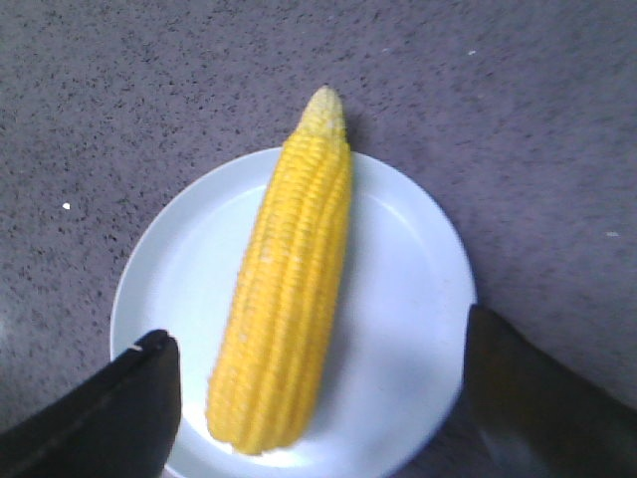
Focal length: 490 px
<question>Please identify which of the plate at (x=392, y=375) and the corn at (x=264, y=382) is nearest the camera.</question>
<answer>The corn.</answer>
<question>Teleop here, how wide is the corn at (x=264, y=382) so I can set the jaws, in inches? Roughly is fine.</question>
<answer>2 in.</answer>
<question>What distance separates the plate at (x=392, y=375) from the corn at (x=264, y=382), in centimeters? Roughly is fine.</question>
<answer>7 cm.</answer>
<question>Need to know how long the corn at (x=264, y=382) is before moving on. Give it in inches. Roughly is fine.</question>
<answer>7 in.</answer>
